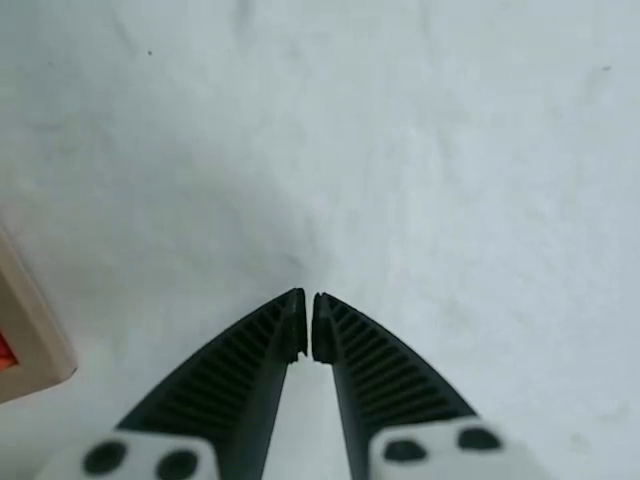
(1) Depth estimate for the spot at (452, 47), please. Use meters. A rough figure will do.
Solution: Approximately 0.13 metres
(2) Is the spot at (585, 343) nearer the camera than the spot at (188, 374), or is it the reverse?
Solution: The spot at (188, 374)
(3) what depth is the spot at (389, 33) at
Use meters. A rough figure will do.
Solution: Approximately 0.13 metres
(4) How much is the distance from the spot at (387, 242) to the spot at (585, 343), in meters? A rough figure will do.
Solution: Approximately 0.08 metres
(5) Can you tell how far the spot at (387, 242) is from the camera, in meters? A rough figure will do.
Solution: Approximately 0.14 metres
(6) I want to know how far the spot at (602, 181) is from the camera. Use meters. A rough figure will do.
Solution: Approximately 0.14 metres
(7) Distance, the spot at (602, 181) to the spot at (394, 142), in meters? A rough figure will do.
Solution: Approximately 0.07 metres
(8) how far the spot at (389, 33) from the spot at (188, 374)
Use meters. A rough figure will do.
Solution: Approximately 0.10 metres
